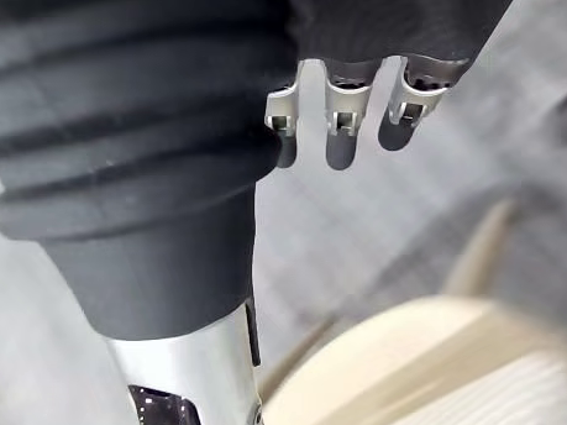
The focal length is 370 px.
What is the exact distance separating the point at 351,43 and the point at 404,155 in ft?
1.76

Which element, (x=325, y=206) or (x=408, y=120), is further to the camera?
(x=325, y=206)

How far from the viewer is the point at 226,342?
2.46 inches

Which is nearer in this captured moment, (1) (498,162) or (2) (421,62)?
(2) (421,62)

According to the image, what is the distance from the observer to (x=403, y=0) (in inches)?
3.28

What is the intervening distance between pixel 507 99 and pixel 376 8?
539mm

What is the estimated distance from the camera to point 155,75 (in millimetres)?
46

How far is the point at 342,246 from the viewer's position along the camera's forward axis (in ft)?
2.20

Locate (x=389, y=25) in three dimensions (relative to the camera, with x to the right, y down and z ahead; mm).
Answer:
(24, -42, 90)

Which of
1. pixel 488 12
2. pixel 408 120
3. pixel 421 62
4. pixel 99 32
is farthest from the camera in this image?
pixel 408 120

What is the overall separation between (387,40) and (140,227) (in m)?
0.08

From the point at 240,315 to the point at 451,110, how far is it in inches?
22.85

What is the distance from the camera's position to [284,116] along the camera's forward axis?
0.572 feet

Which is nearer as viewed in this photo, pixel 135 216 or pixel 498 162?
pixel 135 216

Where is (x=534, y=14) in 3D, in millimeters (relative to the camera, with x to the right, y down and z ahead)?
(317, -249, 506)

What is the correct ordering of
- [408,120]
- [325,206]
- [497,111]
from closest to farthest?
[408,120] < [497,111] < [325,206]

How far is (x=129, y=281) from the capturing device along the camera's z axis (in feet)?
0.18

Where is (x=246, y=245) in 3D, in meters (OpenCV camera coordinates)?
(-0.006, 0.006, 0.064)

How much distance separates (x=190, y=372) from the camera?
6.1 centimetres

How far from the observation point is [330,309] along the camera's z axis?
700 mm

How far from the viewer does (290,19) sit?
0.200 ft

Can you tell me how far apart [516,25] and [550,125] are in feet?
0.45

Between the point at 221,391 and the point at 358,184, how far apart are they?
0.60 m
